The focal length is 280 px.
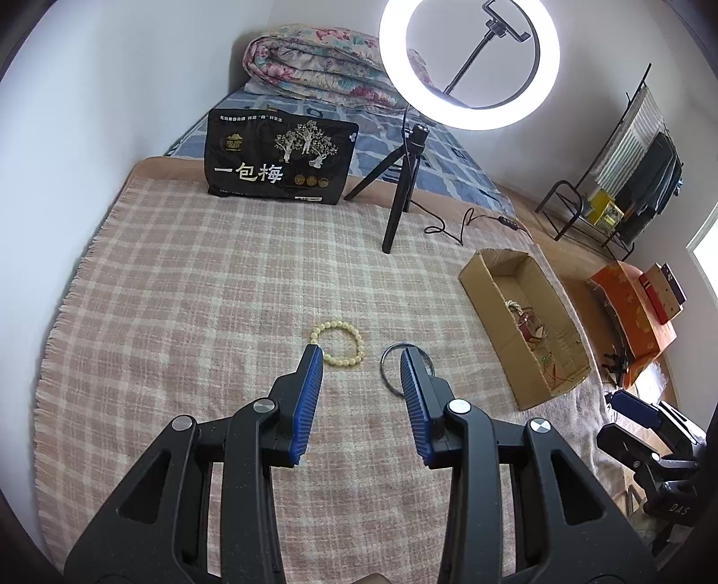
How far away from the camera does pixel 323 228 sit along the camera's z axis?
0.43 m

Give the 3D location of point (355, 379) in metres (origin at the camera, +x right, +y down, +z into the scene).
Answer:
(-0.005, 0.106, 0.294)

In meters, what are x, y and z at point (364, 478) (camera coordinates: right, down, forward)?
(0.004, 0.194, 0.226)

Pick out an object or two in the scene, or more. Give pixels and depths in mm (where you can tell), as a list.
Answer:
- checked blanket [188, 287]: 290 mm
- cream bead bracelet [338, 345]
- dark bangle [395, 366]

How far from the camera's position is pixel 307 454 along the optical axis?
8.97 inches

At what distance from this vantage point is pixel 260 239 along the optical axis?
376 millimetres

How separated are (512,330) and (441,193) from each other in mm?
452

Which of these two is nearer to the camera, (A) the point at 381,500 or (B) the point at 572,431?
(A) the point at 381,500

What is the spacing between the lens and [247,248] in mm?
357

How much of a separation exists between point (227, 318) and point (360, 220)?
0.28 meters

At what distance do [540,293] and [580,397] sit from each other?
230mm

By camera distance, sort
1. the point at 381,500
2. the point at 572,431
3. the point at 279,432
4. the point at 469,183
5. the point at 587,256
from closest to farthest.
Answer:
the point at 279,432
the point at 381,500
the point at 572,431
the point at 469,183
the point at 587,256

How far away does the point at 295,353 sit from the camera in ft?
0.96

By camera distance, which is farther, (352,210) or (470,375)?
(352,210)

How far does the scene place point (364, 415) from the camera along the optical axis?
0.27 metres

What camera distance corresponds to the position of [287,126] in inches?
14.10

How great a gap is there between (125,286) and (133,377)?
4.78 inches

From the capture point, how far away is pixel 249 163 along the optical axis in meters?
0.38
